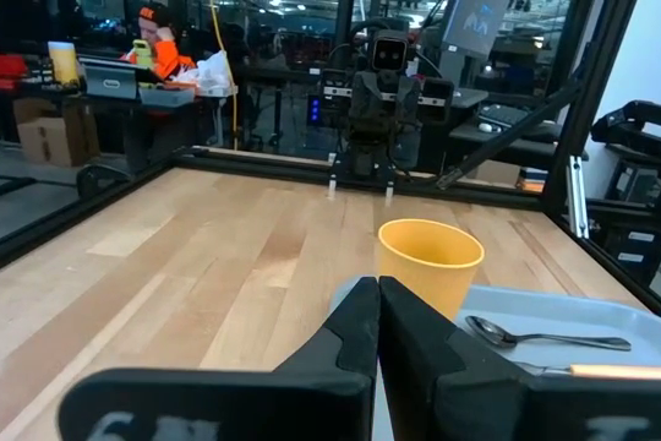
<question>How far vertically does the dark spoon at (486, 328) sit from the gripper's forward line, in the gripper's own frame? No need to be exact.</question>
<answer>That's 16 centimeters down, gripper frame.</answer>
<question>am I lined up on the cup at (418, 239) to within 4 centimeters
Return a boolean.</question>
<answer>false</answer>
<question>What is the depth value of the dark spoon at (486, 328)? No need to be exact.</question>
<answer>Its depth is about 37 centimeters.</answer>
